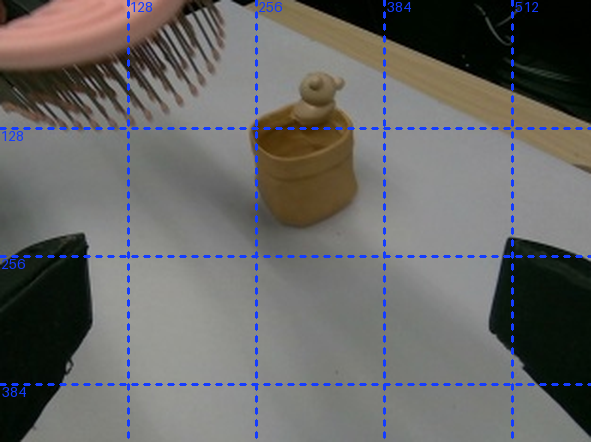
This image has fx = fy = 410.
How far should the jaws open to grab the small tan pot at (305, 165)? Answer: 0.071 m
